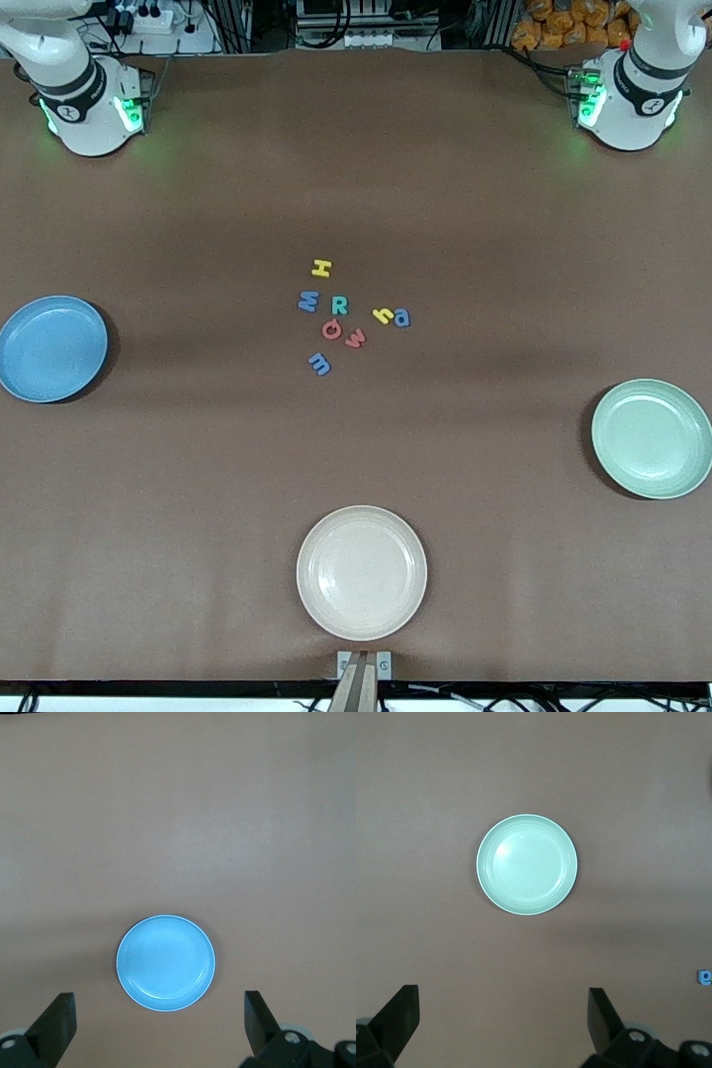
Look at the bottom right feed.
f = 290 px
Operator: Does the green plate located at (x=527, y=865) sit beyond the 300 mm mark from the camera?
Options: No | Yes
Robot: Yes
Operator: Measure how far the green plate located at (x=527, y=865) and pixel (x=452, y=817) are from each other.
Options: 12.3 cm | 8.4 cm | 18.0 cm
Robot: 18.0 cm
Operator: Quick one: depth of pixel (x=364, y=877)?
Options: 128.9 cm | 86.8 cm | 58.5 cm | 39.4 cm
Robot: 58.5 cm
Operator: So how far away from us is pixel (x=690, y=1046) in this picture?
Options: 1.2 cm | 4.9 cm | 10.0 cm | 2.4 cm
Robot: 10.0 cm
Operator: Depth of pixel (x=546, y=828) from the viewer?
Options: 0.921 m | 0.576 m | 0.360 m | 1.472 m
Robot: 0.576 m
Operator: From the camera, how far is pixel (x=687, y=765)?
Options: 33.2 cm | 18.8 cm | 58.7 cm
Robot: 58.7 cm
